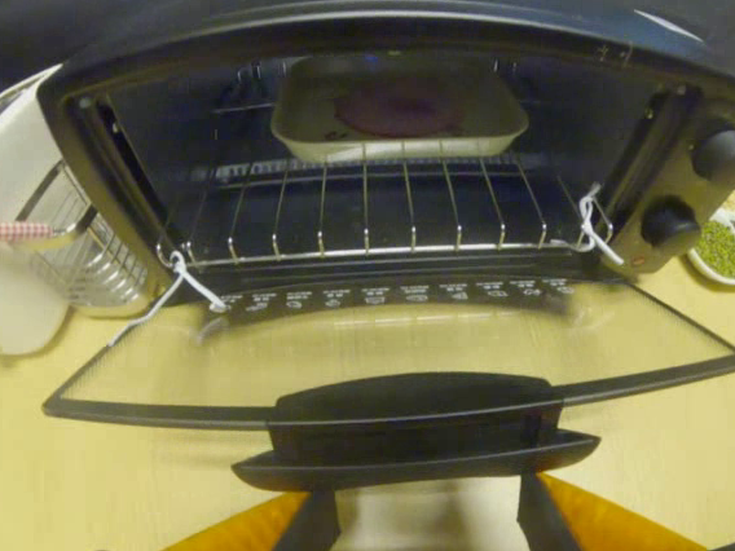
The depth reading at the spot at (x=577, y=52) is one hundred eighteen millimetres.
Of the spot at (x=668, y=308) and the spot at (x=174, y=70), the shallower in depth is the spot at (x=174, y=70).
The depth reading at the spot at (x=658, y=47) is one hundred nine millimetres.
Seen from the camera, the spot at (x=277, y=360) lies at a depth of two hundred forty-eight millimetres.
